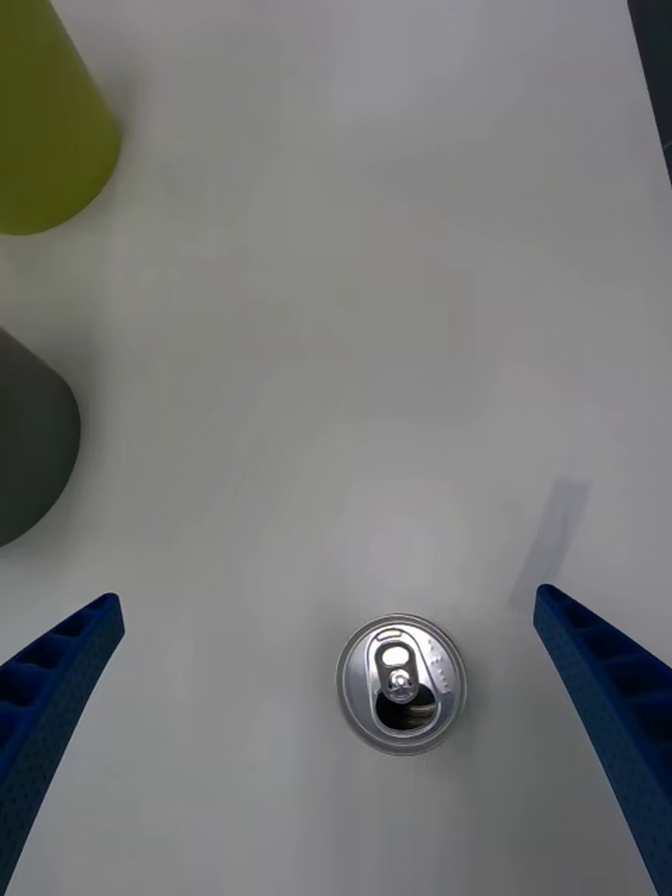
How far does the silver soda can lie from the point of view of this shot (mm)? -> 218 millimetres.
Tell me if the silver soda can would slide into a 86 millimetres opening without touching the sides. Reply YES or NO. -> YES.
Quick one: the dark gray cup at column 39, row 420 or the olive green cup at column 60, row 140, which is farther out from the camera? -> The olive green cup.
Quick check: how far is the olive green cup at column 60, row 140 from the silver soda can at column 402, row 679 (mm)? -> 465 millimetres.
